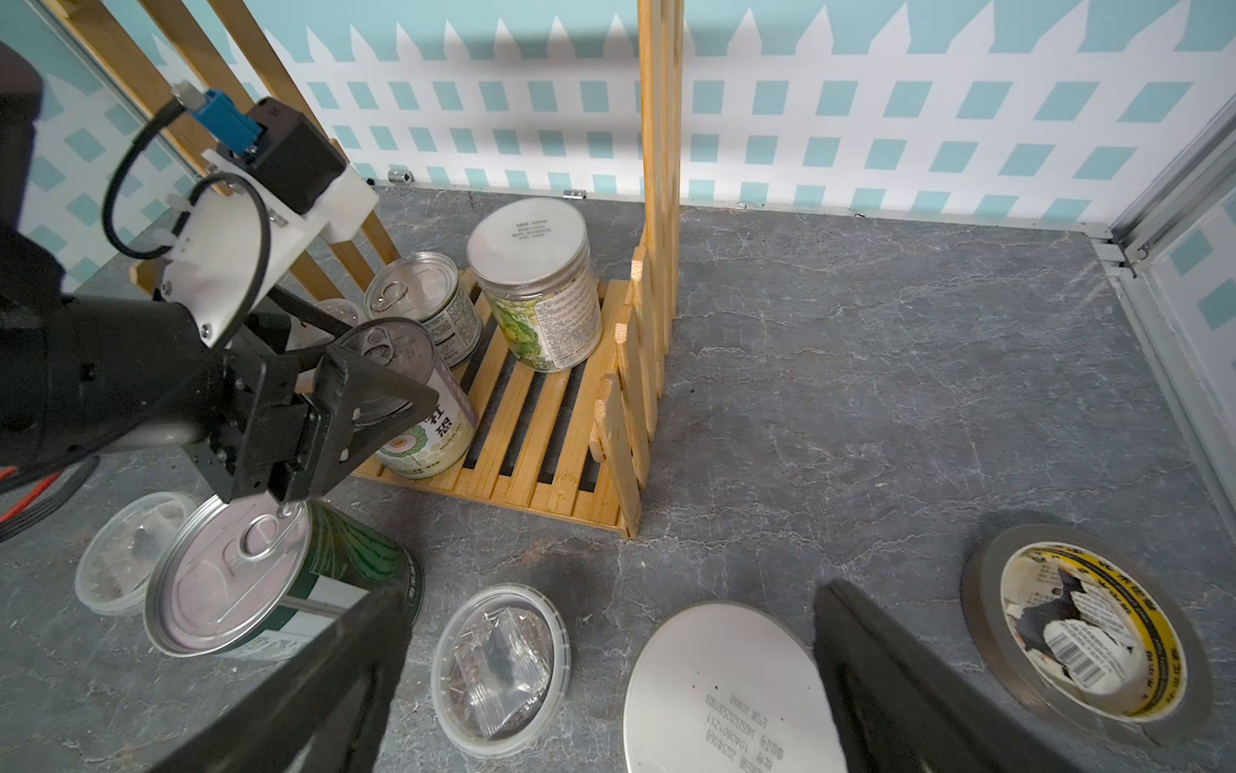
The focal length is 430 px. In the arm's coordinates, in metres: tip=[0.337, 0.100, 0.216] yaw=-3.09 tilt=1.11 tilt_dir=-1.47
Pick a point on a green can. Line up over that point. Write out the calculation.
Green can: at (234, 574)
Spot straight below the gripper: (637, 670)
Gap right in the image ≈ -0.188 m
Gap up in the image ≈ 0.035 m
Image right, in the arm's axes = (cos(yaw), sin(yaw)) = (cos(-3.09), sin(-3.09)) = (-0.999, -0.052)
Image up, in the arm's axes = (-sin(yaw), cos(yaw)) = (0.052, -0.999)
Move = gap right · image right + gap up · image up = -0.188 · (-0.999, -0.052) + 0.035 · (0.052, -0.999) = (0.190, -0.025) m
Target = tip + move = (0.337, 0.100) + (0.190, -0.025) = (0.527, 0.075) m
Length of the move = √(0.190² + (-0.025)²) = 0.192 m
Lined up already (within 0.02 m)? 0.192 ≥ 0.02, so no
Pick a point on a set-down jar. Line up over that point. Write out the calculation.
Set-down jar: at (724, 689)
Spot straight below the gripper: (637, 670)
Gap right in the image ≈ 0.035 m
Gap up in the image ≈ -0.006 m
Image right, in the arm's axes = (cos(yaw), sin(yaw)) = (cos(-3.09), sin(-3.09)) = (-0.999, -0.052)
Image up, in the arm's axes = (-sin(yaw), cos(yaw)) = (0.052, -0.999)
Move = gap right · image right + gap up · image up = 0.035 · (-0.999, -0.052) + (-0.006) · (0.052, -0.999) = (-0.035, 0.004) m
Target = tip + move = (0.337, 0.100) + (-0.035, 0.004) = (0.302, 0.104) m
Length of the move = √((-0.035)² + 0.004²) = 0.035 m
Lined up already (within 0.02 m)? 0.035 ≥ 0.02, so no
